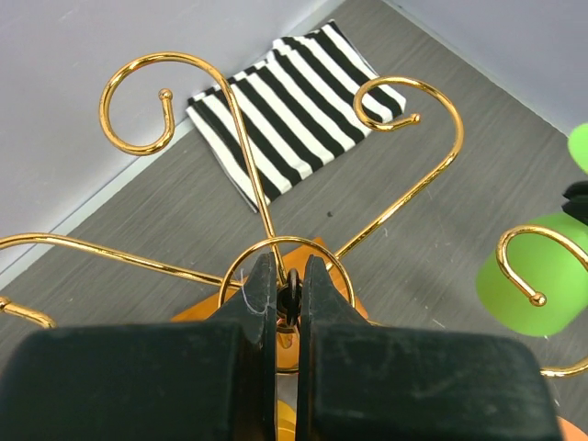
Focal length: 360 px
(1) Figure out whether the point at [518, 208] or the point at [45, 51] is nearer the camera.
Solution: the point at [45, 51]
(2) Work out how far the point at [34, 99] is from the camera's viewpoint. (in cm)
Solution: 34.0 cm
(3) please estimate depth for the point at [464, 81]
(in cm)
Solution: 58.3 cm
(4) Depth of the point at [19, 59] from the viewer in cm?
Solution: 30.6 cm
(5) Tell me the distance between the point at [45, 51] and the point at [34, 99]. (in cm)
Solution: 4.9 cm
(6) How far away from the viewer does the point at [112, 215] sit in cm?
Solution: 47.9 cm
(7) If you measured straight from the point at [19, 59] to the point at [210, 146] with a ruler, what would you get in cm?
Solution: 23.4 cm
